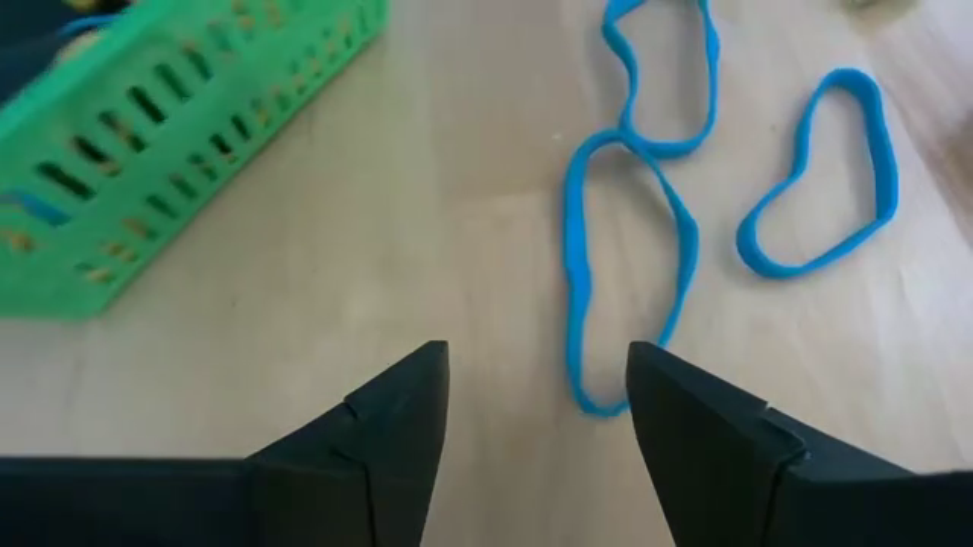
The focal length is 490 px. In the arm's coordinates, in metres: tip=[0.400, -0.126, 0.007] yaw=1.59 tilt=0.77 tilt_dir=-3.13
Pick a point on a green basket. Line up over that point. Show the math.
Green basket: at (137, 128)
Going straight down, the gripper lands at: (531, 379)
Error right in the image: about -0.084 m
Error up in the image: about 0.044 m
Image right, in the arm's axes = (cos(yaw), sin(yaw)) = (cos(1.59), sin(1.59)) = (-0.019, 1.000)
Image up, in the arm's axes = (-sin(yaw), cos(yaw)) = (-1.000, -0.019)
Move = error right * image right + error up * image up = -0.084 * (-0.019, 1.000) + 0.044 * (-1.000, -0.019) = (-0.042, -0.085) m
Target = tip + move = (0.400, -0.126) + (-0.042, -0.085) = (0.358, -0.211) m
Distance to move = sqrt((-0.042)^2 + (-0.085)^2) = 0.095 m
Already lined up (within 0.02 m)? 0.095 >= 0.02, so no
